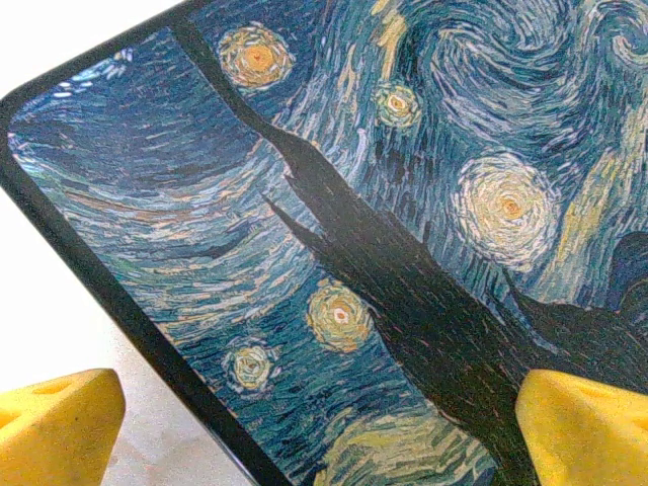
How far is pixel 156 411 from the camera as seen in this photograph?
0.489ft

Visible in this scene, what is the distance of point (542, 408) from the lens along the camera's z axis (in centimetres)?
8.6

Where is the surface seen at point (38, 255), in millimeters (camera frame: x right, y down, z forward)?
(-106, 4, 150)

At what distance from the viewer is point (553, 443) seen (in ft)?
0.270

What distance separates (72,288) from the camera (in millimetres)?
150

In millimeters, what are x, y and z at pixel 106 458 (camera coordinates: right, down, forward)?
(-47, 47, 88)

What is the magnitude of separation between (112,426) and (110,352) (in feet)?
0.219

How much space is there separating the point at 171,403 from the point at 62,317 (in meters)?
0.052

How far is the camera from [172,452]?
14.8 centimetres

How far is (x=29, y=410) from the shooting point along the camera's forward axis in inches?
2.80

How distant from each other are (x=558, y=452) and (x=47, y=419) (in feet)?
0.324

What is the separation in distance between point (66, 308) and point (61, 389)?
8.0cm

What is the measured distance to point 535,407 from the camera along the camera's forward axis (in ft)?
0.294

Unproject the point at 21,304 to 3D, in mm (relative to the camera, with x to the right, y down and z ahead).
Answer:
(-109, 21, 145)

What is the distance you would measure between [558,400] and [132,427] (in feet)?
0.457

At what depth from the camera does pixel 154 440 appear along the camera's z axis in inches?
5.78

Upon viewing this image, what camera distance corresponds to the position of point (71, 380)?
0.084 meters
